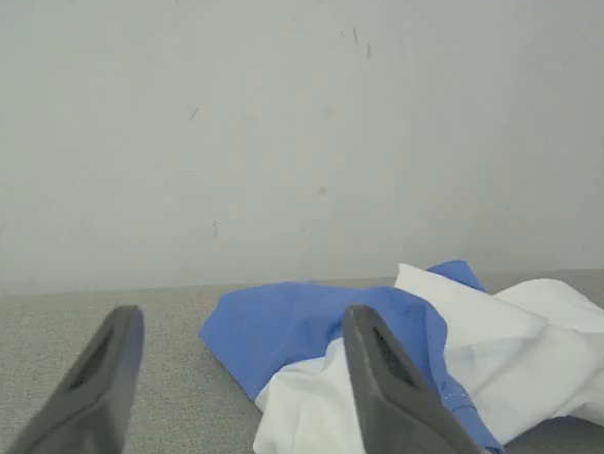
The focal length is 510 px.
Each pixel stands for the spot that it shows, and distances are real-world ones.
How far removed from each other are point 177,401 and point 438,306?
0.511 feet

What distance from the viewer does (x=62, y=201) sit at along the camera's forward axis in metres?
0.507

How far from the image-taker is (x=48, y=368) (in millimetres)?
292

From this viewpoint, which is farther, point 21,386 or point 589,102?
point 589,102

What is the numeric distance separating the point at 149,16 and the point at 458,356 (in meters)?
0.394

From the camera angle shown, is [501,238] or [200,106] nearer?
[200,106]

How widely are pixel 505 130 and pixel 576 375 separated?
0.459 metres

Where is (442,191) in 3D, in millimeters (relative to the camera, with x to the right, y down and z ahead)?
(177, -44, 674)

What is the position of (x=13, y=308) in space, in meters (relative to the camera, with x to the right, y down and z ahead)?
(-0.212, 0.060, 0.356)

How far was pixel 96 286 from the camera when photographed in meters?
0.558

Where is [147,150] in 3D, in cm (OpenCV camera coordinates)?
(-16.0, -7.8, 51.6)

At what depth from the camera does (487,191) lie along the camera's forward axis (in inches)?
27.60

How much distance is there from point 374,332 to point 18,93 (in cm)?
47.0

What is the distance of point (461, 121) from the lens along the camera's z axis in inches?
25.03

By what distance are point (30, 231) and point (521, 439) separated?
1.552 ft

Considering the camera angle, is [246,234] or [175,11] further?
[246,234]

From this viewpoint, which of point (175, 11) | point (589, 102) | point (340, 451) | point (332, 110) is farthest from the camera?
point (589, 102)

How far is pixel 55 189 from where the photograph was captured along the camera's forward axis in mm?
499

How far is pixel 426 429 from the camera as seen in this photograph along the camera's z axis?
0.074 m

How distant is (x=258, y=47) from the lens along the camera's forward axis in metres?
0.512

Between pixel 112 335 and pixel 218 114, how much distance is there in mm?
462

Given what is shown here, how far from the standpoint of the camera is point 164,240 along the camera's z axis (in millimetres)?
566

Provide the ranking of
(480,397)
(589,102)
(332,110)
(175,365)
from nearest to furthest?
(480,397) → (175,365) → (332,110) → (589,102)
